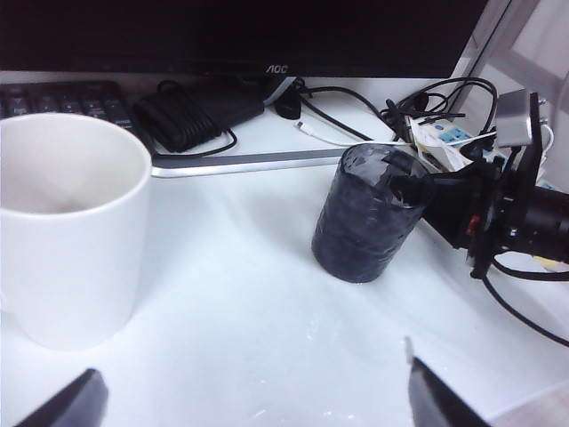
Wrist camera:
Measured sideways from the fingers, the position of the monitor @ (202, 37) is 7.4 centimeters to the left.
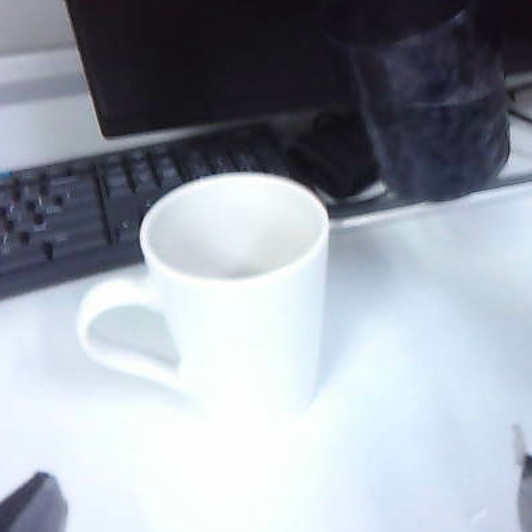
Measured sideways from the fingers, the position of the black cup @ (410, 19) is 3.6 centimeters to the right.
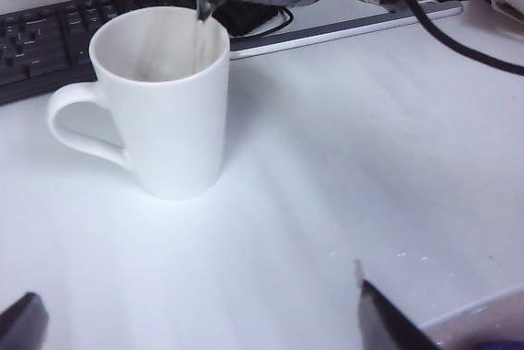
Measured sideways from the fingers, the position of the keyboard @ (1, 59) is 22.2 centimeters to the left.
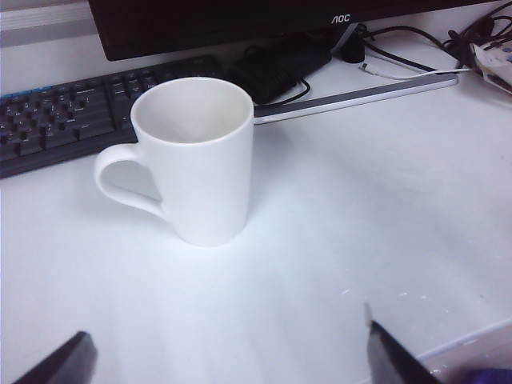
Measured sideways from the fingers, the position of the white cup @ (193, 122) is 5.1 centimeters to the left.
